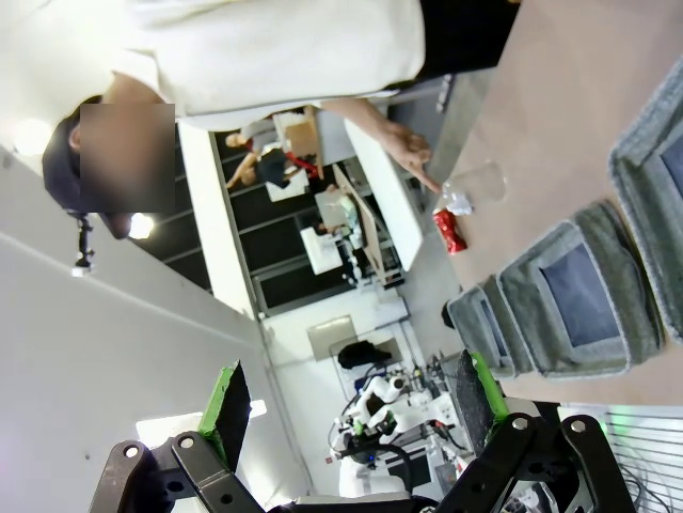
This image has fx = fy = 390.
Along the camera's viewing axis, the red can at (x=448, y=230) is 0.99 m out.
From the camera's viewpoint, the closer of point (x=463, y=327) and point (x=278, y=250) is point (x=463, y=327).
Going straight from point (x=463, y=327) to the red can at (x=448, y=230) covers 0.27 m.
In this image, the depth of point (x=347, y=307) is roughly 5.66 m.
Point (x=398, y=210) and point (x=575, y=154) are 1.77 m apart.
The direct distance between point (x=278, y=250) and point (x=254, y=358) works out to 1.58 m.
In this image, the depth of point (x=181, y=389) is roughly 2.83 m.
